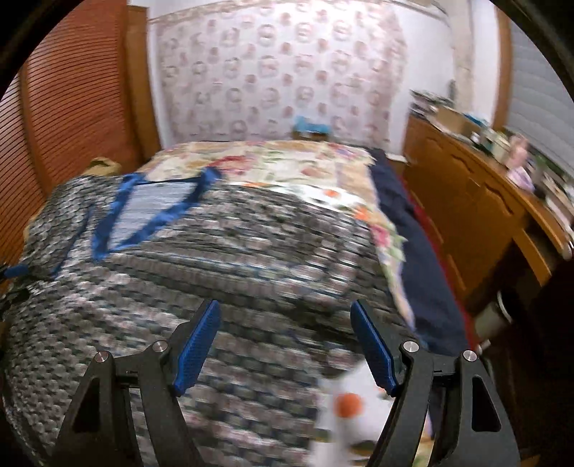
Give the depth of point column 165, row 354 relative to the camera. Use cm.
6.5
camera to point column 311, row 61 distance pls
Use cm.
137.0
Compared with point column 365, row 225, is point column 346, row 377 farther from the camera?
no
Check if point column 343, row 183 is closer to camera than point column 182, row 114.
yes
